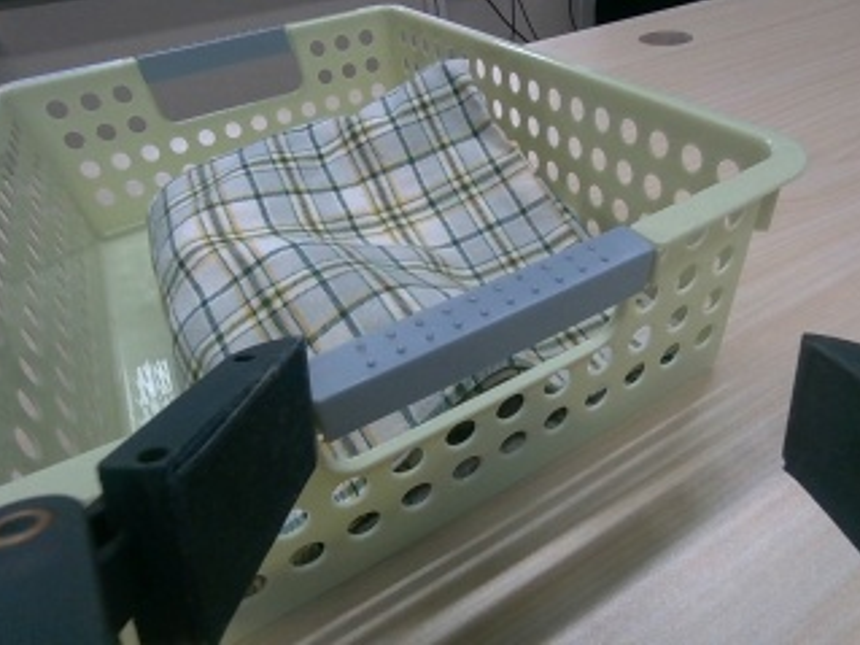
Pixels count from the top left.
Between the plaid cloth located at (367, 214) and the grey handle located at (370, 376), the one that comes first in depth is the grey handle.
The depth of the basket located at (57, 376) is 174 mm.
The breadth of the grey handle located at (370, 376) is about 14 mm.
